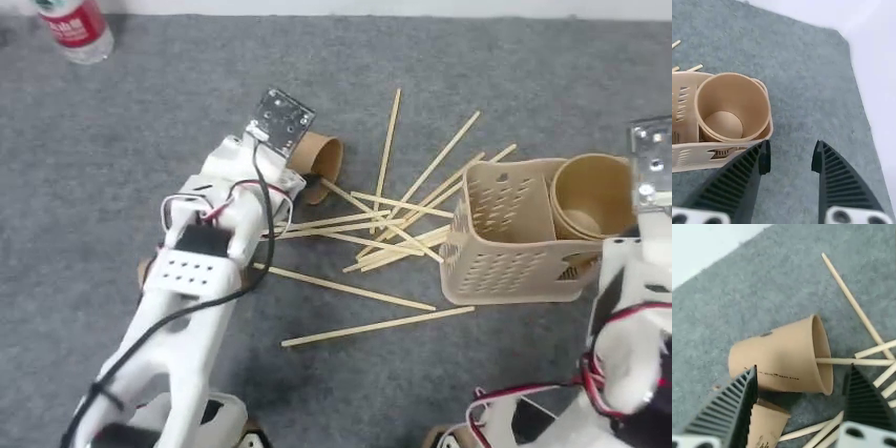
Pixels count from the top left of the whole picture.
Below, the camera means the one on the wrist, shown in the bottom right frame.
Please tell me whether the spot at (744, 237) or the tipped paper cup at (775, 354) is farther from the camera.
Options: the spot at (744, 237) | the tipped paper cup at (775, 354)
the spot at (744, 237)
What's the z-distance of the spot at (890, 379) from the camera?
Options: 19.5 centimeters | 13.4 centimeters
19.5 centimeters
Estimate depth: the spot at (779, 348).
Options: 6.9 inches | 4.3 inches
6.9 inches
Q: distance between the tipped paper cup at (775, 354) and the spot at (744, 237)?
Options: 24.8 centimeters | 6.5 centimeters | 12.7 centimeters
24.8 centimeters
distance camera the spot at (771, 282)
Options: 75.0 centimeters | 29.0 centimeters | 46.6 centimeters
29.0 centimeters
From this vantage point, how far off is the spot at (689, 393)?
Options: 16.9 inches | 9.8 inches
9.8 inches
